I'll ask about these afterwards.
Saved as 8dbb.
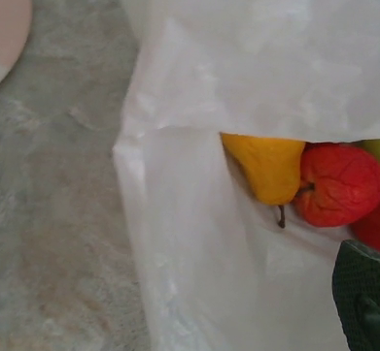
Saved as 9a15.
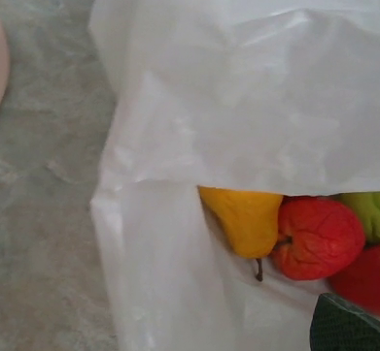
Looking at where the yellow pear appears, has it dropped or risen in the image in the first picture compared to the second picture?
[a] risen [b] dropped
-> a
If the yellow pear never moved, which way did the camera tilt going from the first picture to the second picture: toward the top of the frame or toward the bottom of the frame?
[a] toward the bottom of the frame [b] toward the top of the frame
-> b
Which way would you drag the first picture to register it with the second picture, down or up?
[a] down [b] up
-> a
